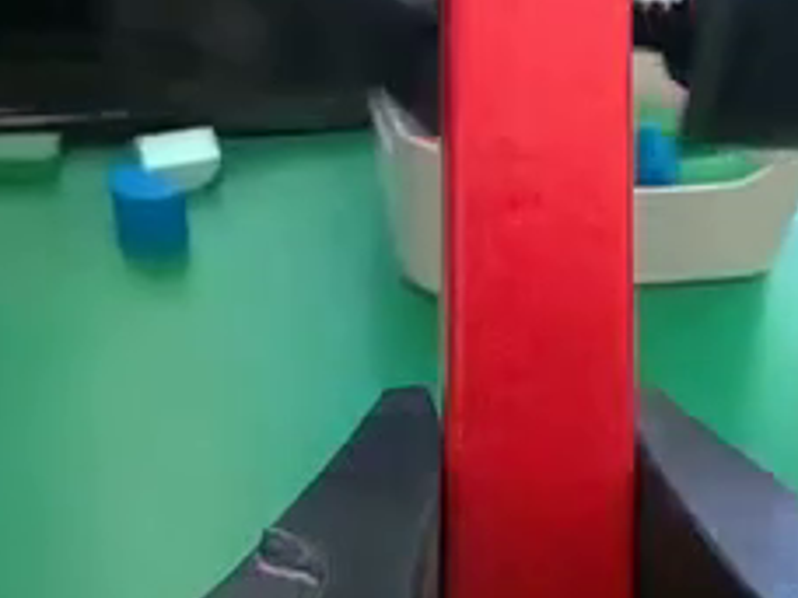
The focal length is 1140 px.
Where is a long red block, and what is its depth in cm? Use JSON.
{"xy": [537, 264], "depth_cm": 9.1}
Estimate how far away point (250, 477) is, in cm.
42.1
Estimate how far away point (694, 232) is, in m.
0.508
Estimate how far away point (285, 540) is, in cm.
7.4
